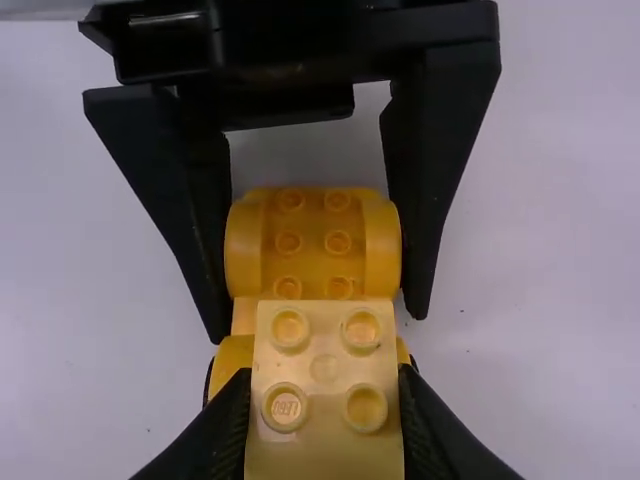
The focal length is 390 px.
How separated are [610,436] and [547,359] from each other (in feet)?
0.095

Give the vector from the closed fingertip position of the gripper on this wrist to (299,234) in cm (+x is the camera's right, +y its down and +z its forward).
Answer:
(-0.7, -3.8, 1.7)

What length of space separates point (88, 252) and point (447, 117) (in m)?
0.142

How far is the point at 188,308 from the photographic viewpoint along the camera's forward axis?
0.147m

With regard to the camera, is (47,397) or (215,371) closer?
(215,371)

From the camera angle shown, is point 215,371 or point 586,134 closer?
point 215,371

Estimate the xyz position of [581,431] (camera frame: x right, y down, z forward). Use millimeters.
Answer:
(87, 63, 130)

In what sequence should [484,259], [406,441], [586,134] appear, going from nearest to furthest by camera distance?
[406,441], [484,259], [586,134]

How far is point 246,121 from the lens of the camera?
13.3cm

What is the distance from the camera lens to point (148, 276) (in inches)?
5.98

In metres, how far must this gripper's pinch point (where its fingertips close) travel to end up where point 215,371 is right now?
0.029

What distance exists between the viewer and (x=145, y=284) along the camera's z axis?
150 mm

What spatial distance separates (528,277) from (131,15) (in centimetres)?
15.5

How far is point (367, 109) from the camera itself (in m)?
0.186

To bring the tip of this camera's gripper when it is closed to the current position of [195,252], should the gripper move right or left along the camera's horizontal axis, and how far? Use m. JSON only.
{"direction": "left", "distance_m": 0.036}

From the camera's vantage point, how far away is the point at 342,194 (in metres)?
0.117

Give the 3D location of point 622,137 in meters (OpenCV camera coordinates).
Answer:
(0.140, -0.050, 0.180)

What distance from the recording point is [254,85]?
104mm

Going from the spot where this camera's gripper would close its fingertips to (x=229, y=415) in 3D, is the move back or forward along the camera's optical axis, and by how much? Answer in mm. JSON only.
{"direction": "back", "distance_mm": 25}

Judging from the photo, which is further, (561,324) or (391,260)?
(561,324)

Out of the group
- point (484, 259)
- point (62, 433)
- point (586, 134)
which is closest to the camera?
point (62, 433)

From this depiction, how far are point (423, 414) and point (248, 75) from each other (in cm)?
8.4

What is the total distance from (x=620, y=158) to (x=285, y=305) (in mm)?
175

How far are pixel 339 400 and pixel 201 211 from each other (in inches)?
2.39

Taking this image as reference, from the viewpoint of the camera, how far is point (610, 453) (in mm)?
127

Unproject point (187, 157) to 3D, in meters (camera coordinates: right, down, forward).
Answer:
(-0.034, -0.022, 0.100)

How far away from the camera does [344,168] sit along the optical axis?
173 millimetres
